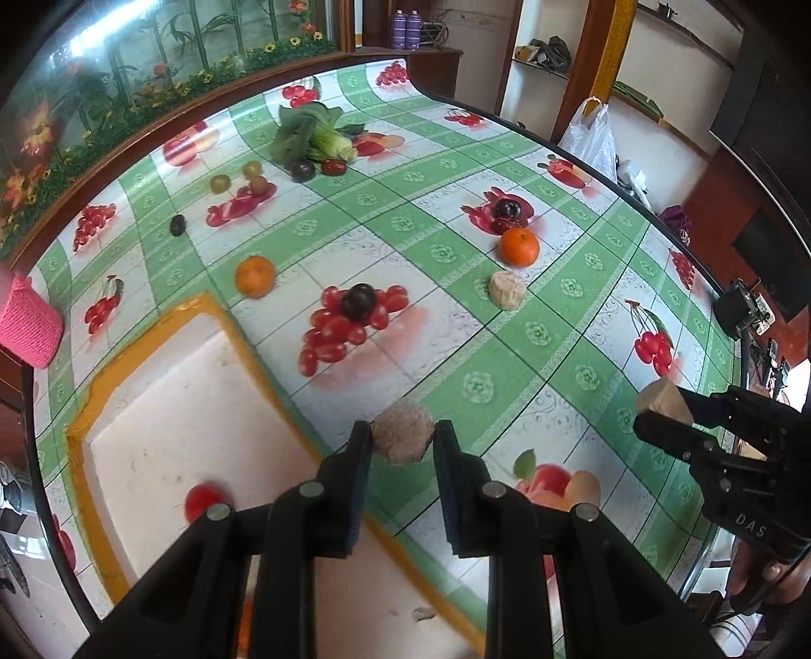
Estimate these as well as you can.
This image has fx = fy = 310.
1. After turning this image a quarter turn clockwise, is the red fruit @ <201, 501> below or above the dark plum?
Above.
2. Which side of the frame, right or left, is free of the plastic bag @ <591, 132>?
Left.
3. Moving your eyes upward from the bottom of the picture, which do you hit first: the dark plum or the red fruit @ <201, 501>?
The red fruit.
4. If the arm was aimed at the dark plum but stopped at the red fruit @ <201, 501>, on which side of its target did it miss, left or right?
Left.
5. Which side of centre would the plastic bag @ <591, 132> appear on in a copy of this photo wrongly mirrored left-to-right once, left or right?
Left.
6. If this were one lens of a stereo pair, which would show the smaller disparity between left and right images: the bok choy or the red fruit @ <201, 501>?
The bok choy.
